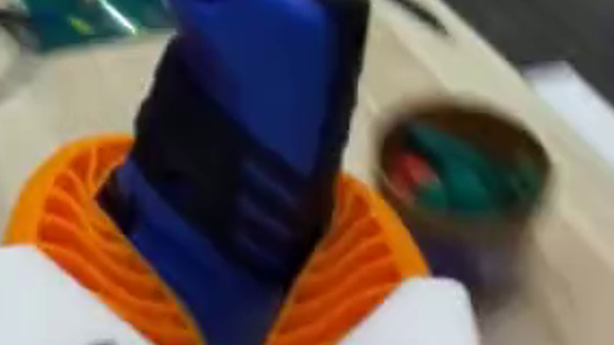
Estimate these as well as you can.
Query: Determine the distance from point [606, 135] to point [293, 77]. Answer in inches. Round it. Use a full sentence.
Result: The estimated distance from point [293, 77] to point [606, 135] is 35 inches.
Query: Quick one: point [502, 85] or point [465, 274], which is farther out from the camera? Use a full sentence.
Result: Depth comparison of point [465, 274] and point [502, 85]: the farther is point [502, 85].
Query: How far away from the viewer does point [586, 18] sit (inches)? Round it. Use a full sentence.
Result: Point [586, 18] sits 107 inches from the camera.
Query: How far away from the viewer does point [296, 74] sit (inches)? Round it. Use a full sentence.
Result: Point [296, 74] lies at roughly 6 inches from the camera.
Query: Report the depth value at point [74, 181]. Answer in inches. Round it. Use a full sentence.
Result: The range from the camera to point [74, 181] is 7 inches.
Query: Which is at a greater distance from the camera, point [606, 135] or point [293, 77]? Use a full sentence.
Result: Of point [606, 135] and point [293, 77], the one farther from the camera is point [606, 135].
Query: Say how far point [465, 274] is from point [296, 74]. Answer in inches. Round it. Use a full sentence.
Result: From point [465, 274] to point [296, 74] it is 19 inches.
